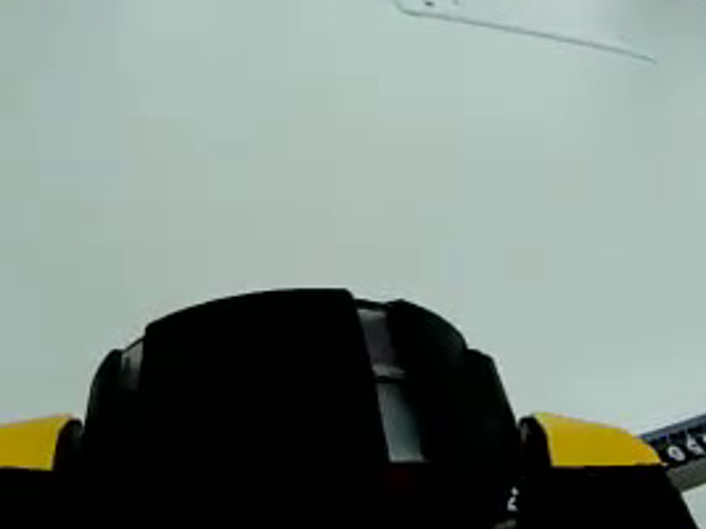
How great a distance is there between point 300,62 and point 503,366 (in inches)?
8.85

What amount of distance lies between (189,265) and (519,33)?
39.4cm

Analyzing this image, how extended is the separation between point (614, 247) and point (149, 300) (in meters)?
0.212

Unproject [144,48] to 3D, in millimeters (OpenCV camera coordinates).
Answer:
(-127, -128, 303)

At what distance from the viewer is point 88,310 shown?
0.567 feet

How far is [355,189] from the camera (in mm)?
247

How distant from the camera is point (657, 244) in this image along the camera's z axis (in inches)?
10.38

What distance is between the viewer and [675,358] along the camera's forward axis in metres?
0.209

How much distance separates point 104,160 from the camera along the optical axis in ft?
0.743

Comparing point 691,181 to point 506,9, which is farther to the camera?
point 506,9

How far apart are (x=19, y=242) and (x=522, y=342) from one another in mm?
192

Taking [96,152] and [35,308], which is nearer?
[35,308]

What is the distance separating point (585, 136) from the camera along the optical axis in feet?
1.096

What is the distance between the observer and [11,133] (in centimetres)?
22.5

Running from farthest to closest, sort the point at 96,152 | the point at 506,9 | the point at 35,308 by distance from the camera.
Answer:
the point at 506,9 → the point at 96,152 → the point at 35,308

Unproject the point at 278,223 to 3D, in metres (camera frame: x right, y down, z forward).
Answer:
(-0.030, -0.016, 0.222)

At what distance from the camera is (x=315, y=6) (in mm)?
401

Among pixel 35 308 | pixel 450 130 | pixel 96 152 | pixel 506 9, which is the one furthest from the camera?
pixel 506 9

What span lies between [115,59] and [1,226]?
0.484 feet

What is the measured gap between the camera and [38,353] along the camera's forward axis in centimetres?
15.6

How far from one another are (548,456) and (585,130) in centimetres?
29.8

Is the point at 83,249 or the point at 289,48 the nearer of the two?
the point at 83,249

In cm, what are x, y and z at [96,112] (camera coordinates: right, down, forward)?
(-12.8, -7.2, 24.9)
